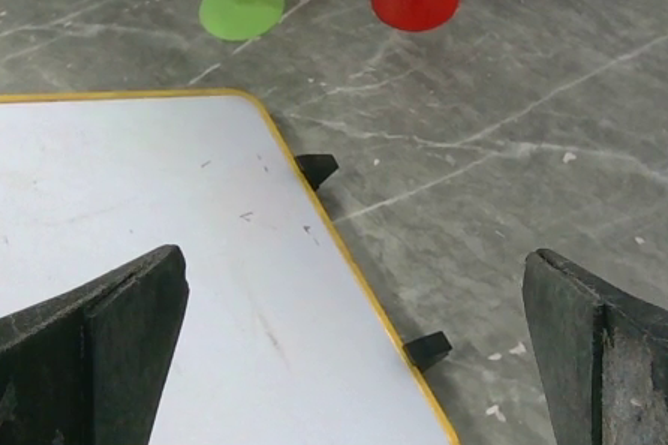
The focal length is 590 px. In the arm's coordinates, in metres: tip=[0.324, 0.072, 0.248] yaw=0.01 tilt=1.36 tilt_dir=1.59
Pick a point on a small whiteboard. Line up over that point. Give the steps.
Small whiteboard: at (300, 435)
Where the gripper would land: (391, 383)
Error right in the picture ≈ -0.044 m
Error up in the picture ≈ -0.030 m
Picture right, in the arm's axes = (cos(yaw), sin(yaw)) = (cos(0.01), sin(0.01)) = (1.000, 0.010)
Picture up, in the arm's axes = (-sin(yaw), cos(yaw)) = (-0.010, 1.000)
Move = error right * picture right + error up * picture up = -0.044 * (1.000, 0.010) + (-0.030) * (-0.010, 1.000) = (-0.044, -0.030) m
Target = tip + move = (0.324, 0.072) + (-0.044, -0.030) = (0.280, 0.042) m
Length of the move = sqrt((-0.044)^2 + (-0.030)^2) = 0.053 m
Lined up before moving (within 0.02 m)? 0.053 >= 0.02, so no
